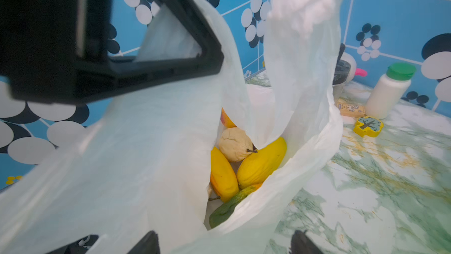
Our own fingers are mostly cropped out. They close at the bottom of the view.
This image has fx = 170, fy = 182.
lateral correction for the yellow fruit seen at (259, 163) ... Right.
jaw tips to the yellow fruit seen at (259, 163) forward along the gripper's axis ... 19.5 cm.
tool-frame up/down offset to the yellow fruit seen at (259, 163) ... Down 7.6 cm.
